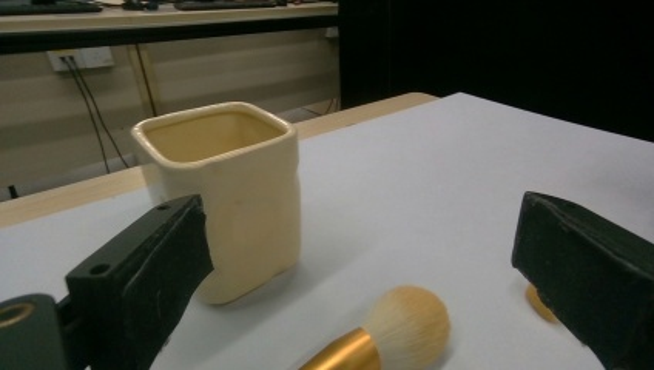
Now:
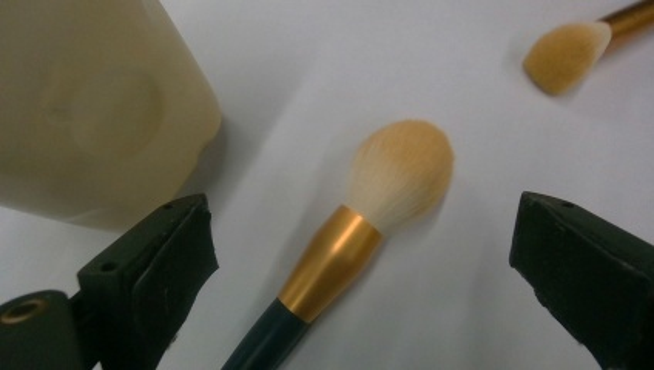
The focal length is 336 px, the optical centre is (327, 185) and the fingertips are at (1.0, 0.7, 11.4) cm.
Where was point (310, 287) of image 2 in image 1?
out of view
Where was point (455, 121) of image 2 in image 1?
[462, 301]
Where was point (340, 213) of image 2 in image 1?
[355, 331]
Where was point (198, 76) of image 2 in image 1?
[298, 223]
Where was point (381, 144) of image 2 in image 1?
[395, 290]
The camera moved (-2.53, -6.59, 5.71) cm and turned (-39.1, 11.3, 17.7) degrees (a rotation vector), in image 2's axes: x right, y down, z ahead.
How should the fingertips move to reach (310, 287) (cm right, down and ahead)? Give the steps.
Match in image 1: out of view, so can't triangulate
Depth by eye ≈ 13.0 cm
Right of the camera = (x − centre x) × depth / focal length = (310 − 327) × 13.0 / 336 = -0.7 cm
Down from the camera = (y − centre y) × depth / focal length = (287 − 185) × 13.0 / 336 = 3.9 cm
Offset = (right, down, depth) − fingertips = (-0.7, 3.9, 13.0) − (1.0, 0.7, 11.4) = (-1.7, 3.2, 1.6) cm
If I closed now, would that point be between the fingertips? no
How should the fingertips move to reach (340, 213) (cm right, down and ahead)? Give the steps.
Match in image 1: (355, 331)
Lens distortion: small
Corrected for the turn = (355, 331) rotated by (39.1, -11.3, -17.7) degrees = (293, 90)
Shift in y = 90 − 213 = -123 px
Pixels from centre = 90 − 185 = -95 px
Depth = (focal length × move down − pixels from centre × move ahead) / shift = (336 × (-6.59) − (-95) × 5.71) / (-123) = (-2214.24 − (-542.45)) / (-123) = -1671.79 / (-123) = 13.6 cm
Right of the camera = (x − centre x) × depth / focal length = (340 − 327) × 13.6 / 336 = 0.5 cm
Down from the camera = (y − centre y) × depth / focal length = (213 − 185) × 13.6 / 336 = 1.1 cm
Offset = (right, down, depth) − fingertips = (0.5, 1.1, 13.6) − (1.0, 0.7, 11.4) = (-0.5, 0.4, 2.2) cm
If I closed now, would that point be between the fingertips? no
